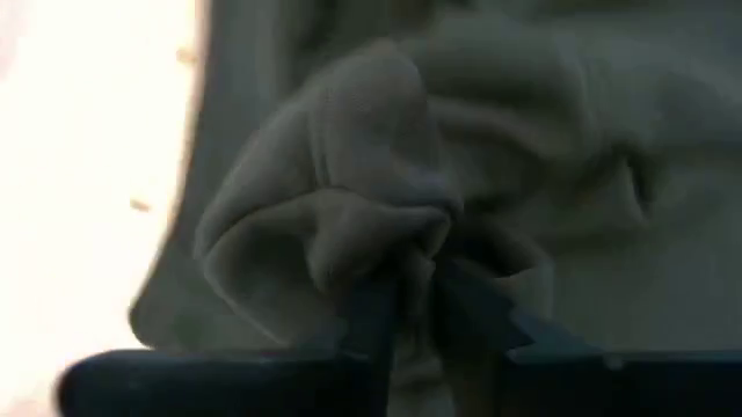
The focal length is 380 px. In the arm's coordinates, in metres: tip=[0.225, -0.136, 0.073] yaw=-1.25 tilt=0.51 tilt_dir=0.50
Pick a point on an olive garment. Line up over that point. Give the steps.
Olive garment: at (405, 250)
Spot straight below the gripper: (408, 277)
Error right in the image ≈ -0.001 m
Error up in the image ≈ 0.007 m
Image right, in the arm's axes = (cos(yaw), sin(yaw)) = (cos(-1.25), sin(-1.25)) = (0.315, -0.949)
Image up, in the arm's axes = (-sin(yaw), cos(yaw)) = (0.949, 0.315)
Move = error right * image right + error up * image up = -0.001 * (0.315, -0.949) + 0.007 * (0.949, 0.315) = (0.006, 0.003) m
Goal = tip + move = (0.225, -0.136) + (0.006, 0.003) = (0.231, -0.133) m
Distance to move = sqrt(0.006^2 + 0.003^2) = 0.007 m
Already lined up (within 0.02 m)? 0.007 < 0.02, so yes
